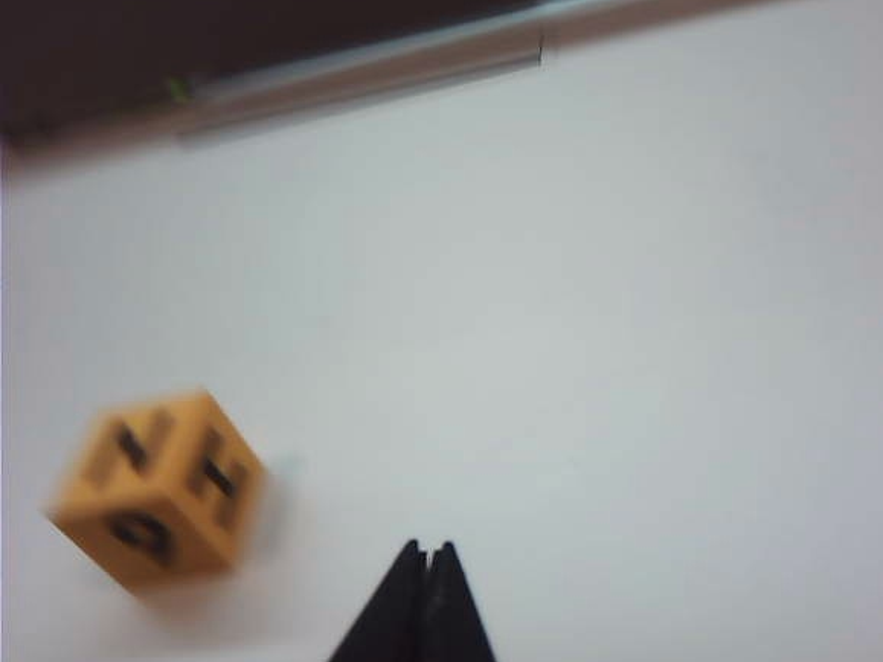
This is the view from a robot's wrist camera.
Is a yellow letter block visible? (yes/no)
=> yes
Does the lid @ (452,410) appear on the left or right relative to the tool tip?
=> no lid visible
